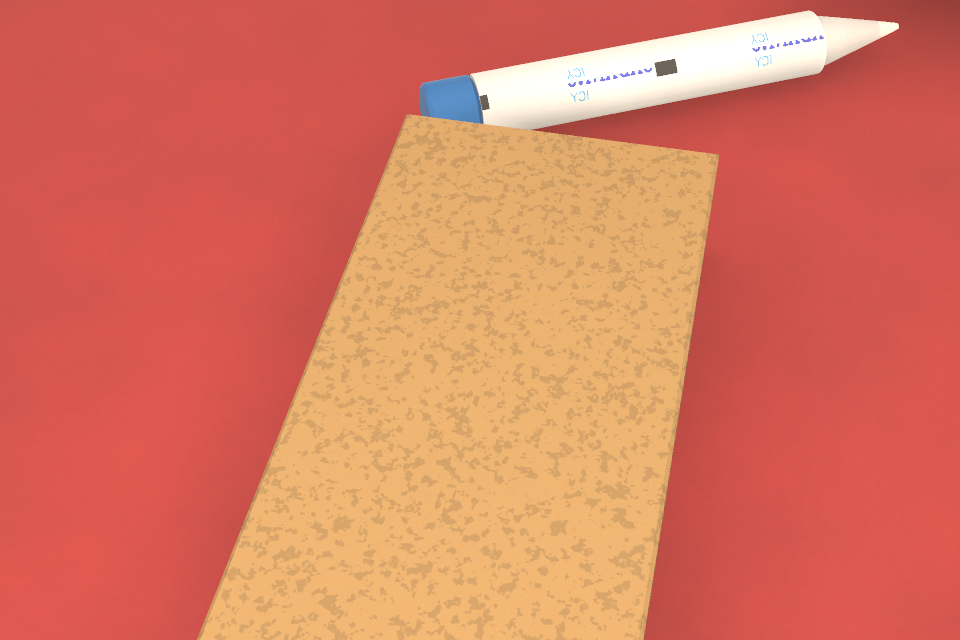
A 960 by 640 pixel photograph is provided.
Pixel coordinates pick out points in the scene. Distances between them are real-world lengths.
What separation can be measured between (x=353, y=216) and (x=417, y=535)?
0.119 m

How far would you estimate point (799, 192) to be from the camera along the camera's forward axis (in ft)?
1.097

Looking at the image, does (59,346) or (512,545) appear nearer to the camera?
(512,545)

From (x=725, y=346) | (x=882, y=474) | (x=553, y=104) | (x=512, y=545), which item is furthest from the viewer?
(x=553, y=104)

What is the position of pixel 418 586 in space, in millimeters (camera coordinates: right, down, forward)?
(-11, 46, 227)

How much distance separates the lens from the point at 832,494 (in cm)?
27.4

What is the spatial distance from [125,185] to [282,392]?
0.274 ft

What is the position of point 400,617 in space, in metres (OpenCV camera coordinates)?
(-0.013, 0.050, 0.224)

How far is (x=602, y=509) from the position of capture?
0.777 ft

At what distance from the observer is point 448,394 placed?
0.255 m

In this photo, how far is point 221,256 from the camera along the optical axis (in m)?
0.324

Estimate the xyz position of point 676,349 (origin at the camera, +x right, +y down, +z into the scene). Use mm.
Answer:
(39, 6, 261)

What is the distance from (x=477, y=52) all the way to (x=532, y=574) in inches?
7.46

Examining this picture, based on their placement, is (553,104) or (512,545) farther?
(553,104)

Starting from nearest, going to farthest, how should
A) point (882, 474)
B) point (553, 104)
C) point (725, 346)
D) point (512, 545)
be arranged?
1. point (512, 545)
2. point (882, 474)
3. point (725, 346)
4. point (553, 104)

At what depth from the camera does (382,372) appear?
0.259 m

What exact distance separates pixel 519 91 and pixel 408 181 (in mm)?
58

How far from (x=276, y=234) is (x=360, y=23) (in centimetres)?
8.8

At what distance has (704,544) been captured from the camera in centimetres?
26.7

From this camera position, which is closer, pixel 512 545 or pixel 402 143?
pixel 512 545

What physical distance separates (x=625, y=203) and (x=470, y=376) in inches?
2.30

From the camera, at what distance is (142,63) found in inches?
14.76

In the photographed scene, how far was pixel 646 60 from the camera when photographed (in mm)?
345
